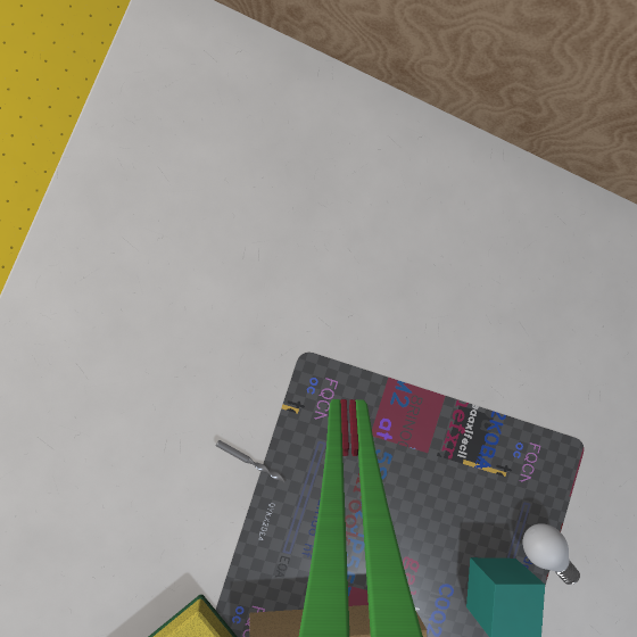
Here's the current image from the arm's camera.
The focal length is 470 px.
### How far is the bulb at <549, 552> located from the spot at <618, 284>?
About 25.4 cm

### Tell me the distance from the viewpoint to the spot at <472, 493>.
About 42.8 cm

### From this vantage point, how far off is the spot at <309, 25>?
About 38.6 cm

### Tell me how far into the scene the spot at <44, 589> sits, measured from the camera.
About 37.6 cm

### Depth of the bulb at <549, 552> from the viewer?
About 40.1 cm

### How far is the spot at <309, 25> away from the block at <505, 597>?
About 49.4 cm

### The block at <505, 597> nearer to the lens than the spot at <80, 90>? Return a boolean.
True

